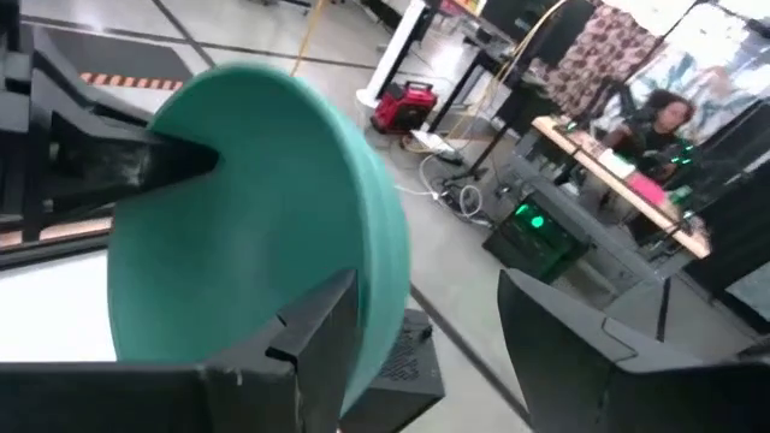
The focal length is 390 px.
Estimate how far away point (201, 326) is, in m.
0.180
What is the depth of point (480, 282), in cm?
224.9
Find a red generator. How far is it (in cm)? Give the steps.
Pixel: (407, 102)
Edges: (392, 133), (417, 82)
Span in the image = sqrt((417 - 392)**2 + (133 - 82)**2) = 57 px
Actual span ~ 42.9 cm
Distance = focal length * actual span / span in the image = 390 * 42.9 / 57 = 293.5 cm
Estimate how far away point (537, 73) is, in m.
2.532
